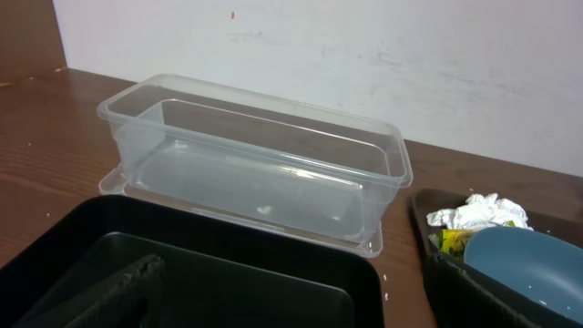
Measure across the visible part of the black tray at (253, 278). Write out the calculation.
Physical size ≈ 26.7 cm
Edges: (12, 261), (365, 261)
Apparent size = 365 − 12 = 353 px
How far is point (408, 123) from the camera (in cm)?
59.7
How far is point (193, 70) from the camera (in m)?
0.596
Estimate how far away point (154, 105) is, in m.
0.382
